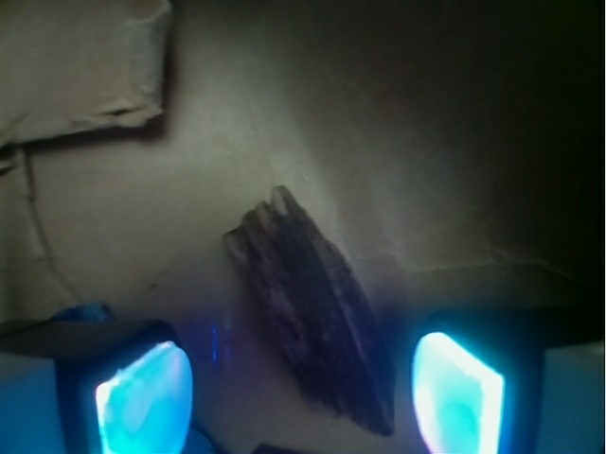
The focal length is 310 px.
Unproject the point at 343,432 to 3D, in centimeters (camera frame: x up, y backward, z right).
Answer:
(-5.9, -8.9, 1.6)

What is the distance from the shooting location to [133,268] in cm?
7.8

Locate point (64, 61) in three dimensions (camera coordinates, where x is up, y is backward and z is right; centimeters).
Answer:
(4.2, -7.0, -5.4)

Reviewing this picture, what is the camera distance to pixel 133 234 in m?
0.077

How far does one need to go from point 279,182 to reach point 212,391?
0.059m

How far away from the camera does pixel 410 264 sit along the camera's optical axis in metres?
0.086

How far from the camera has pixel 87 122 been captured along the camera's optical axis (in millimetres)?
72

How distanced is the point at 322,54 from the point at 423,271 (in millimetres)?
64

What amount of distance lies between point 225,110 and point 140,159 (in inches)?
0.97

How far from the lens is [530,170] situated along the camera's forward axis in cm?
8.3

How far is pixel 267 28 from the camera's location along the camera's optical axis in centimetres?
7.7

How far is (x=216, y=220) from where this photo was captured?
0.081 meters

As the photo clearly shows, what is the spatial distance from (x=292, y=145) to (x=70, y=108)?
55 mm

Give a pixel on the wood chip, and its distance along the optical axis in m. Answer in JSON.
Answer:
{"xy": [317, 325], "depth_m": 0.080}

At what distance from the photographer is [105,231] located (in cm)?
7.6
